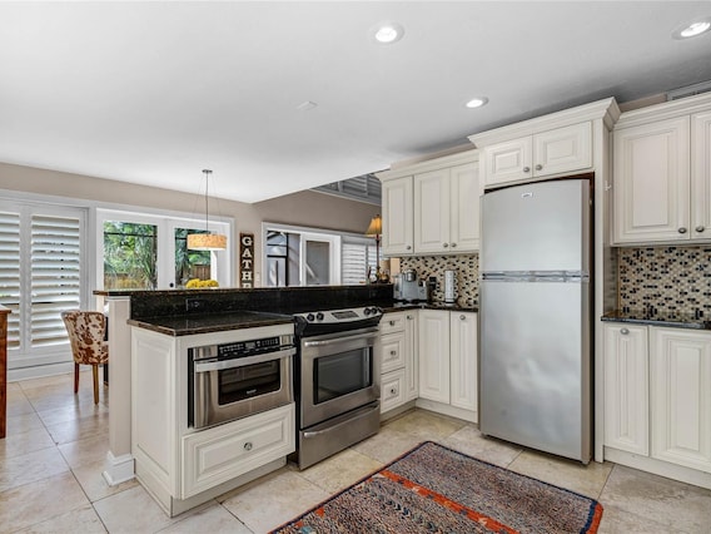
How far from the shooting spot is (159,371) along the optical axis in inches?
77.4

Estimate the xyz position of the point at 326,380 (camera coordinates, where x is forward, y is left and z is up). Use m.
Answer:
(2.52, 0.20, -0.74)

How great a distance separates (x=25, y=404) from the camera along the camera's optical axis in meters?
3.43

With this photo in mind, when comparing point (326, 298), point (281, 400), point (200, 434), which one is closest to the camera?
point (200, 434)

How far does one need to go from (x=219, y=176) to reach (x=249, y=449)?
3.62 meters

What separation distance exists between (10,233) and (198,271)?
2.28 metres

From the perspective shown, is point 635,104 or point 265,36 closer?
point 265,36

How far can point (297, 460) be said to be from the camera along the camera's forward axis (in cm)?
237

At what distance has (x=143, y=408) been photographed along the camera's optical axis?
7.01 feet

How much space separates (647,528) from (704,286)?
1.53 metres

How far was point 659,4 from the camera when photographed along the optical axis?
5.91 ft

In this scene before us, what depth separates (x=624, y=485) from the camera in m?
2.27

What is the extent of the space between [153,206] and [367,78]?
13.6ft

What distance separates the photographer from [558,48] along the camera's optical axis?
2.14 metres

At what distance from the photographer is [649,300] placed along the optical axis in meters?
2.74

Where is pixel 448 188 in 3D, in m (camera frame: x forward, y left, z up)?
(3.41, -0.80, 0.68)

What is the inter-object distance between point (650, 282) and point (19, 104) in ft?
15.2

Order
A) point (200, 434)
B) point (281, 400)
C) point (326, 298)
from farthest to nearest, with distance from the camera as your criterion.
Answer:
point (326, 298), point (281, 400), point (200, 434)

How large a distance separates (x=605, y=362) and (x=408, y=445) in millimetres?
1380

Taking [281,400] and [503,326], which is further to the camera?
[503,326]

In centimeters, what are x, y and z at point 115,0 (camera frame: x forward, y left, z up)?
(169, 108, 119)

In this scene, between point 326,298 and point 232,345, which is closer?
point 232,345

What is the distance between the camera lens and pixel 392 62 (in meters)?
2.25
